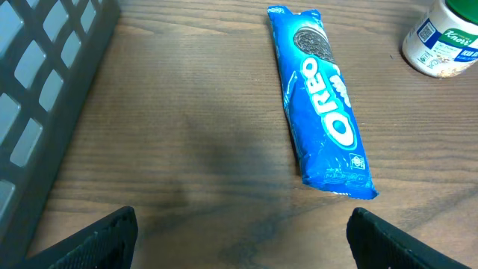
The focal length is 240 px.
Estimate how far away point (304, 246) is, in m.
0.168
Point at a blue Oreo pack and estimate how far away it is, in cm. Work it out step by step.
Position in the image: (317, 107)
Edge pixels: (286, 113), (346, 95)
Apparent span = sqrt((346 - 286)^2 + (113 - 95)^2) = 63 px
True span ≈ 5.0 cm
Depth = focal length * true span / apparent span = 240 * 5.0 / 63 = 19.0 cm
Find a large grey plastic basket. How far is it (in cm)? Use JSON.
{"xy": [55, 31], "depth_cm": 14.6}
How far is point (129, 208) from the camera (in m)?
0.092
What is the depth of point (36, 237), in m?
0.158
